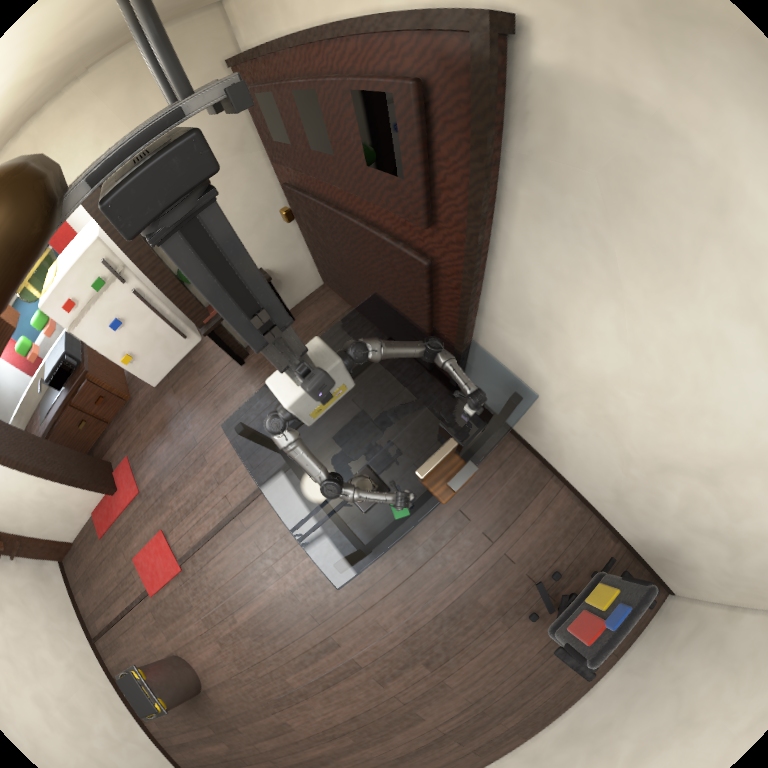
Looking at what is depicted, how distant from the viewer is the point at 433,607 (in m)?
1.938

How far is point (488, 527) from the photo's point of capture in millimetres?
2135

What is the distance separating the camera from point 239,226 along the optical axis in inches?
84.30

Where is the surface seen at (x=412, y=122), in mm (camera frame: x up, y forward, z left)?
(849, 759, -93)

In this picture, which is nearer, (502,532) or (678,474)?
(678,474)

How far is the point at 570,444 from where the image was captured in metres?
1.735

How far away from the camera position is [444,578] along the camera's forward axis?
2.024 meters

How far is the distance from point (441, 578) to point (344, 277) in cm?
250.7

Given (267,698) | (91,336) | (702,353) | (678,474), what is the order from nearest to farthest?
1. (702,353)
2. (678,474)
3. (267,698)
4. (91,336)

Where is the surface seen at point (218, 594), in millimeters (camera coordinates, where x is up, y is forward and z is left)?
(-1938, 2125, 1524)

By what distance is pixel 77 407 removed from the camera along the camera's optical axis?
8.111 ft

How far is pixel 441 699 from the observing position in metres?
1.561

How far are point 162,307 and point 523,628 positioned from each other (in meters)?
4.434

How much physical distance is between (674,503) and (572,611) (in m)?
0.914

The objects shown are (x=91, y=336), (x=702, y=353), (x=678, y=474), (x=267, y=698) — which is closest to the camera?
(x=702, y=353)

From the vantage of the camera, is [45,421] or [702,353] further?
[45,421]

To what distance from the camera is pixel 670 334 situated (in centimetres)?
71.3

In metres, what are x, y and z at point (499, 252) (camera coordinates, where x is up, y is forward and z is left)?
(0.556, 1.175, -0.488)

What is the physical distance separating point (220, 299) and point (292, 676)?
9.736 feet

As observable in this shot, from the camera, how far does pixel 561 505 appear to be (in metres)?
2.096

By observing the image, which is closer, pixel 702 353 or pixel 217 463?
pixel 702 353

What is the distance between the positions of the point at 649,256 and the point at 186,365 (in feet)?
13.239

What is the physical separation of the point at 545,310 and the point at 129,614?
4796 mm
